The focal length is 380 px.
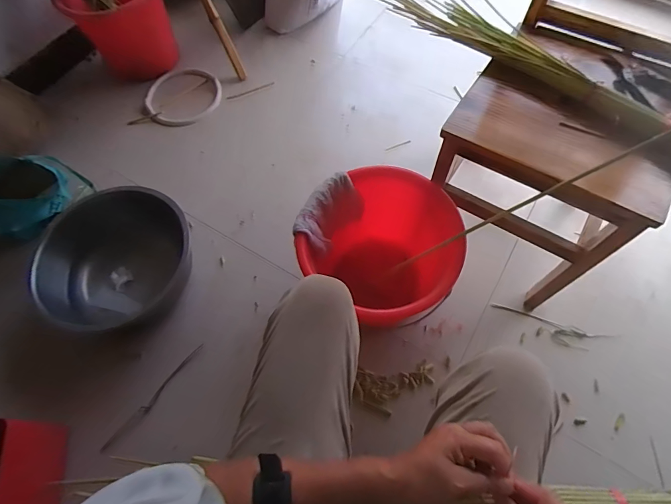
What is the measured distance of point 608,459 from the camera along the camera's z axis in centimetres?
82.9

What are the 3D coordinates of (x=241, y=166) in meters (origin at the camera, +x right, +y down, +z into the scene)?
(-0.320, -0.293, 1.282)

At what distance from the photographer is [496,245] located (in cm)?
104.8

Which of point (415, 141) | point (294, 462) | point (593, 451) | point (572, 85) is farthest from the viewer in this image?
point (415, 141)

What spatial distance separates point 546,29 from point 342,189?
1.808 feet

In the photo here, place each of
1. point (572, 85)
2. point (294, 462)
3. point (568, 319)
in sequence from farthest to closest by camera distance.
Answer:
1. point (568, 319)
2. point (572, 85)
3. point (294, 462)

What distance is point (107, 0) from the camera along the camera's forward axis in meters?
1.290

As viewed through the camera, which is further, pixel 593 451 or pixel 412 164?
pixel 412 164

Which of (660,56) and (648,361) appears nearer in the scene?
(660,56)

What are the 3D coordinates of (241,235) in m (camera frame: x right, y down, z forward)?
(-0.287, -0.052, 1.150)

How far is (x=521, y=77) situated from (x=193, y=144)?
3.493ft

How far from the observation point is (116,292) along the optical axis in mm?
1003

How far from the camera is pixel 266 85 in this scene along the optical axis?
4.395 ft

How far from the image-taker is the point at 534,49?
700 mm

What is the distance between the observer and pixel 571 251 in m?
0.746

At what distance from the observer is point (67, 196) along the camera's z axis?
119.7 centimetres

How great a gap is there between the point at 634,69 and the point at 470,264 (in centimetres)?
52.5

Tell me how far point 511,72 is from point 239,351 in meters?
0.893

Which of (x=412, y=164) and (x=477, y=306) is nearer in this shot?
(x=477, y=306)

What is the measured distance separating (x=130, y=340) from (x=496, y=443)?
954mm

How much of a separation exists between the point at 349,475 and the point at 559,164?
581mm

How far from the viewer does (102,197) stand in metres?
1.008

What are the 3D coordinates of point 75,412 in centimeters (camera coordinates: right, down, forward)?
(-72.0, 44.6, 104.2)
